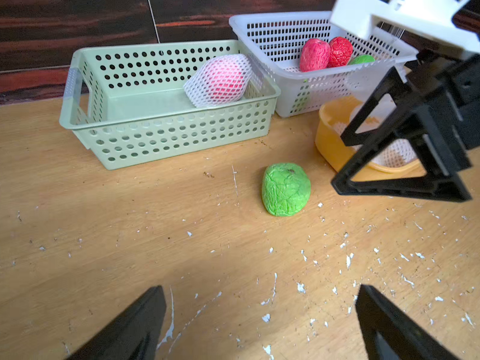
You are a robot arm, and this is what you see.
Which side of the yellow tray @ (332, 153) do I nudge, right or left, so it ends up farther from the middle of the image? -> Left
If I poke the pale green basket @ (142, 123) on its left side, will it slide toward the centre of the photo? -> Yes
